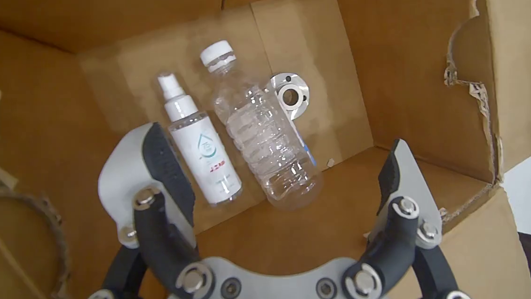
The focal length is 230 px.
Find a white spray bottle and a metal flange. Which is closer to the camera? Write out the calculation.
White spray bottle: at (200, 142), depth ≈ 20.6 cm
Metal flange: at (290, 96), depth ≈ 25.4 cm
Comparison: 20.6 < 25.4
Closer to the camera: white spray bottle
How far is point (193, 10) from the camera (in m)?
0.204
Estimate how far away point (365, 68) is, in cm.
27.1
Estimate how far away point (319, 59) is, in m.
0.277
